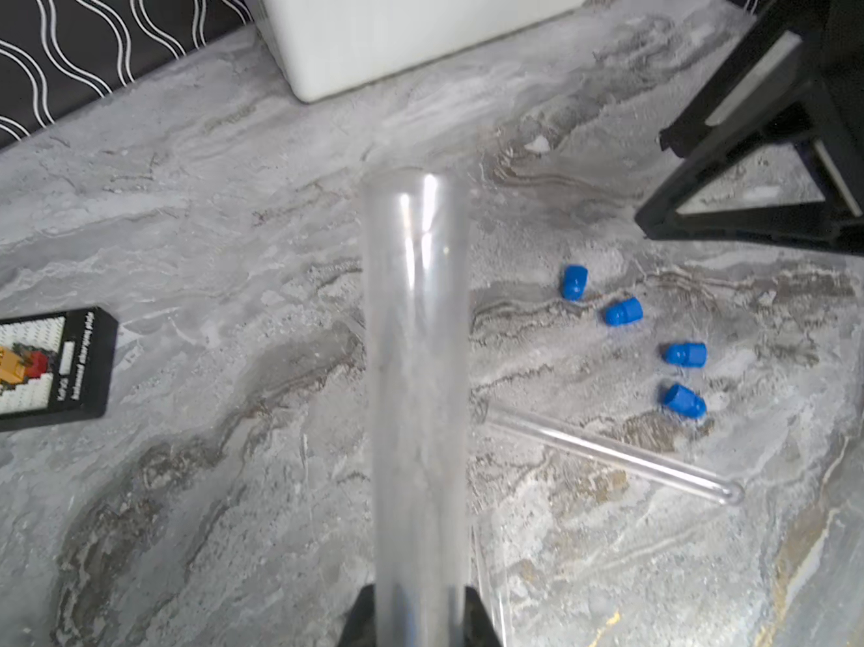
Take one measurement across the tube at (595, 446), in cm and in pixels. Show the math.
Physical size ≈ 16.1 cm
Endpoints: (476, 406), (743, 497)
Apparent size = √((743 − 476)² + (497 − 406)²) = 282 px
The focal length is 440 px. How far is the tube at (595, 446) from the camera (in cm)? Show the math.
Distance from the camera = focal length × physical size / apparent size = 440 × 16.1 / 282 = 25.1 cm
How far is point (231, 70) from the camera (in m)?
0.416
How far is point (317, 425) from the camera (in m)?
0.273
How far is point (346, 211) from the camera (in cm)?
34.4
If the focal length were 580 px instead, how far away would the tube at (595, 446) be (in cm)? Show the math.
Distance from the camera = focal length × physical size / apparent size = 580 × 16.1 / 282 = 33.1 cm
